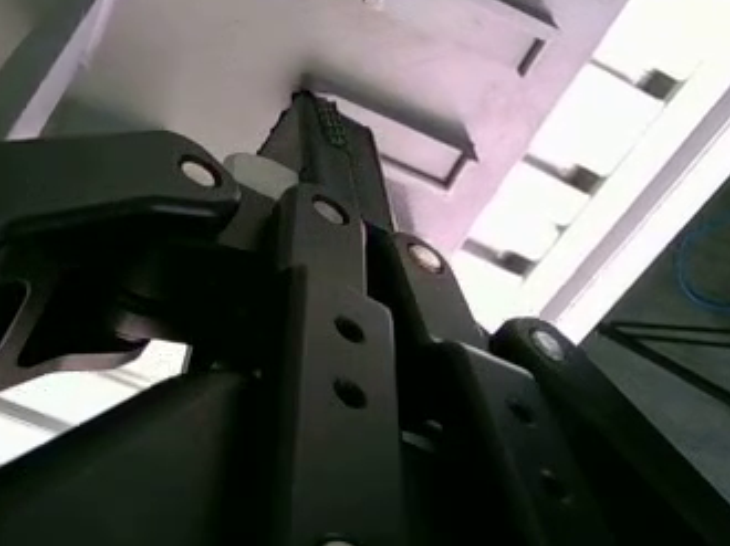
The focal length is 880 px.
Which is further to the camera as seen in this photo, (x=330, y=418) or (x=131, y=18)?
(x=131, y=18)

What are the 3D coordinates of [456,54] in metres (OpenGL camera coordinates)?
(0.028, 0.068, -0.273)

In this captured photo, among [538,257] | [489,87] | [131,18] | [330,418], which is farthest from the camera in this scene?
[538,257]

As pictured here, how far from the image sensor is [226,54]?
0.874 feet

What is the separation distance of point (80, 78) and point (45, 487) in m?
0.22

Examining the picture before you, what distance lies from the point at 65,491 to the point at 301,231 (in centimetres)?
5.7

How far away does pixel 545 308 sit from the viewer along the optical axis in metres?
0.34

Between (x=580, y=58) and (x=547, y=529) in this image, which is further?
(x=580, y=58)

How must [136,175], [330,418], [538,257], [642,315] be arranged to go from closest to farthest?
[330,418] < [136,175] < [538,257] < [642,315]

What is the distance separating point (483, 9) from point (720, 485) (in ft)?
5.27

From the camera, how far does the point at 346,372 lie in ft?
0.30

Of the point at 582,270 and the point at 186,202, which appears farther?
the point at 582,270

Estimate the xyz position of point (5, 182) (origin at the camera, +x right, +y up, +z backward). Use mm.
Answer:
(-40, 10, -94)

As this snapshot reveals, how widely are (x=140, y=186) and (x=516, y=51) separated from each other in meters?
0.18

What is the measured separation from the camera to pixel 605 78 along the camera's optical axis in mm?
289

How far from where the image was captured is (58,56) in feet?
0.64

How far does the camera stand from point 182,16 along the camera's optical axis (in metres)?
0.26

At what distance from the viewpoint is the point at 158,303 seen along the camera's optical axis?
4.68 inches

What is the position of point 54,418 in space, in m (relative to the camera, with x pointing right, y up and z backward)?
(-0.131, -0.062, -0.363)

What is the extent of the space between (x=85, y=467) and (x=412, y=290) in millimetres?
59

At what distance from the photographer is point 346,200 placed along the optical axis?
137 mm

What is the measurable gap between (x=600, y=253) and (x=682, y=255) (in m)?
1.11

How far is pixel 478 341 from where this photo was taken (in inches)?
4.73
